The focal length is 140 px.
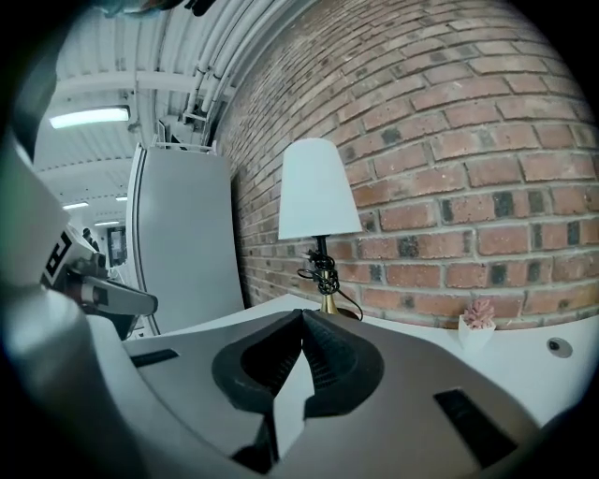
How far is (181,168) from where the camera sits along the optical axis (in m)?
0.566

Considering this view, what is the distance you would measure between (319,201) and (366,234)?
0.159 meters

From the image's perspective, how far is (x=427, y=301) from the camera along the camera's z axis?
212 mm

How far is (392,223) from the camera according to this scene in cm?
25.8

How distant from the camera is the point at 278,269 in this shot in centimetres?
57.6

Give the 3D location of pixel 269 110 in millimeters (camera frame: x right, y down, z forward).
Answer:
(-162, -640, 545)

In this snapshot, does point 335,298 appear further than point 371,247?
Yes

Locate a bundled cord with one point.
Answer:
(325, 274)

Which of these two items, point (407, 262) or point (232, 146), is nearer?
point (407, 262)

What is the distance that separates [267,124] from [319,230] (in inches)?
26.69

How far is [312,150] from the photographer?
215 millimetres

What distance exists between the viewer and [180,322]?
0.524 metres

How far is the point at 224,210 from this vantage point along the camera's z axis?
2.416ft

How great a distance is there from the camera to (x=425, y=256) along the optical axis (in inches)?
8.53

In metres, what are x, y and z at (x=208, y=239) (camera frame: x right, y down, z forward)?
(-0.497, -0.006, 0.672)

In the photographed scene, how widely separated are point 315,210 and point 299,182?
0.058m

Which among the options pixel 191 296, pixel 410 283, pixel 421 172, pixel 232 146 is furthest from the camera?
pixel 232 146

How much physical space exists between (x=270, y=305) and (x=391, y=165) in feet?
1.673
